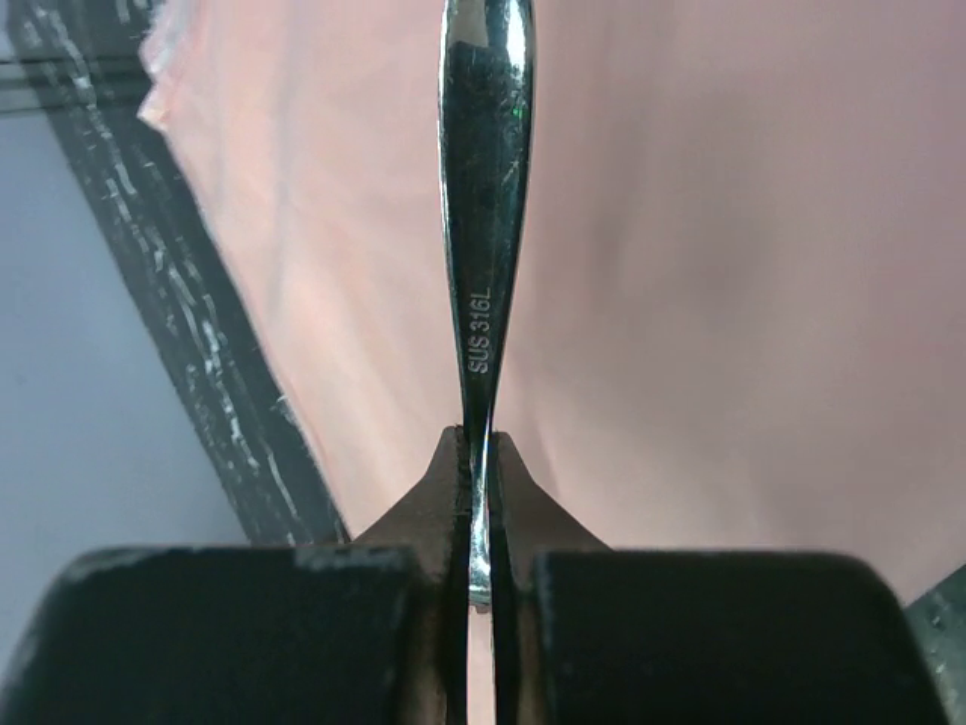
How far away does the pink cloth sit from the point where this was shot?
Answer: Approx. 11.7 cm.
